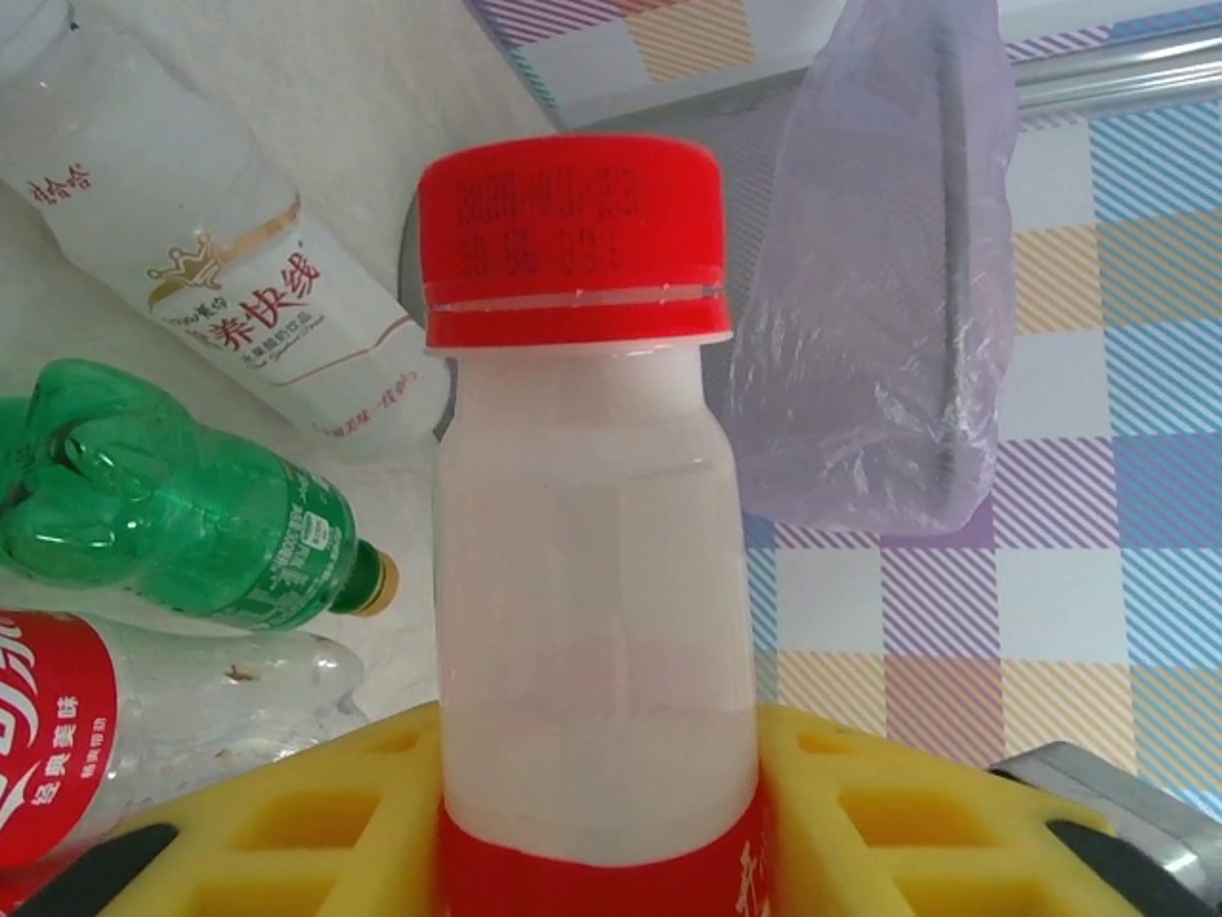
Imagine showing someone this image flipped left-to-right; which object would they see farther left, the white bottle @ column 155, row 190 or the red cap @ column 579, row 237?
the red cap
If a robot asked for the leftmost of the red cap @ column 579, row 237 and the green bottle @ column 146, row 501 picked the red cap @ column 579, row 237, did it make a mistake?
yes
